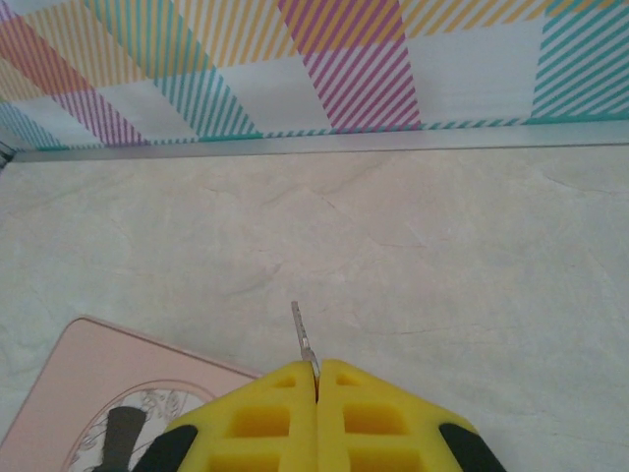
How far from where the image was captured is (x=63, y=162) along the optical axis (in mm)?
541

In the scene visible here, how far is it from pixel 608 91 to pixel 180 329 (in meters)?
0.380

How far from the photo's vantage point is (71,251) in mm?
439

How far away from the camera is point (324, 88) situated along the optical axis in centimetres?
34.5

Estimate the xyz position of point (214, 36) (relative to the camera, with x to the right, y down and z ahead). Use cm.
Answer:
(-8.1, -17.1, 32.7)

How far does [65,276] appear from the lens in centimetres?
42.2

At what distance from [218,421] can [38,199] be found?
582 millimetres

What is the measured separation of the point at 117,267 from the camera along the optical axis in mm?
397

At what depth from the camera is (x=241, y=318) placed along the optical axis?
1.031ft

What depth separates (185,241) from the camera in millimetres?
378

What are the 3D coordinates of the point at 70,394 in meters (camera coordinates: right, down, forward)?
(-0.146, 0.096, 0.233)

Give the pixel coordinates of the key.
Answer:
(303, 339)

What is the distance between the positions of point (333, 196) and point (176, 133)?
0.802 ft

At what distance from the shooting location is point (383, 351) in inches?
10.27

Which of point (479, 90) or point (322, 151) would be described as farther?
point (322, 151)

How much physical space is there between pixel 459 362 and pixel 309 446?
0.211 metres

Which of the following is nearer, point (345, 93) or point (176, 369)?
point (176, 369)

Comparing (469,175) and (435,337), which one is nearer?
(435,337)
